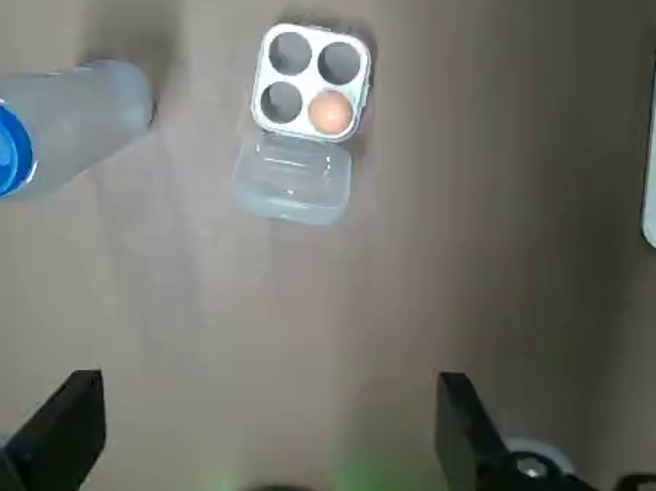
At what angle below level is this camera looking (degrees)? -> 69°
